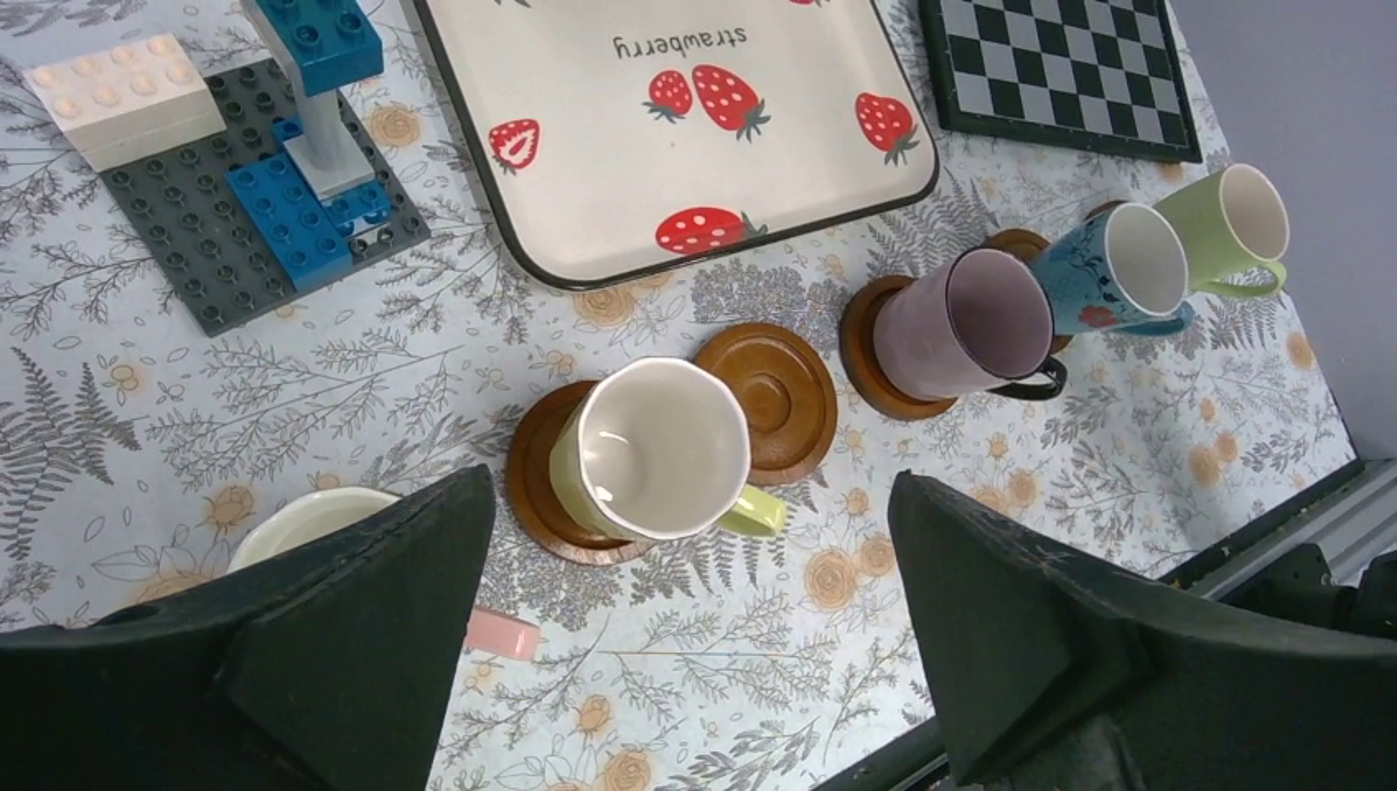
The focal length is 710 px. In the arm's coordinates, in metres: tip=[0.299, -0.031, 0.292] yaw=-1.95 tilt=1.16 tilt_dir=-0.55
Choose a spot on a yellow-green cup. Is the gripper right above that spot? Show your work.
Yellow-green cup: pixel (653, 452)
Going straight down, the gripper lands at: (520, 551)
Offset right in the image ~ 0.068 m
Offset up in the image ~ 0.056 m
Image right, in the arm's axes = (cos(yaw), sin(yaw)) = (cos(-1.95), sin(-1.95)) = (-0.370, -0.929)
Image up, in the arm's axes = (-sin(yaw), cos(yaw)) = (0.929, -0.370)
Move = offset right * image right + offset up * image up = 0.068 * (-0.370, -0.929) + 0.056 * (0.929, -0.370) = (0.027, -0.084) m
Goal = tip + move = (0.299, -0.031) + (0.027, -0.084) = (0.326, -0.115) m
Distance to move = sqrt(0.027**2 + (-0.084)**2) = 0.088 m
Lined up (within 0.02 m)? 0.088 >= 0.02, so no
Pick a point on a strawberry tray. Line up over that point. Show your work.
Strawberry tray: pixel (691, 131)
Going straight down, the gripper lands at: (520, 551)
Offset right in the image ~ 0.097 m
Offset up in the image ~ 0.291 m
Image right, in the arm's axes = (cos(yaw), sin(yaw)) = (cos(-1.95), sin(-1.95)) = (-0.370, -0.929)
Image up, in the arm's axes = (-sin(yaw), cos(yaw)) = (0.929, -0.370)
Move = offset right * image right + offset up * image up = 0.097 * (-0.370, -0.929) + 0.291 * (0.929, -0.370) = (0.234, -0.198) m
Goal = tip + move = (0.299, -0.031) + (0.234, -0.198) = (0.533, -0.229) m
Distance to move = sqrt(0.234**2 + (-0.198)**2) = 0.307 m
Lined up to begin with (within 0.02 m)? 0.307 >= 0.02, so no
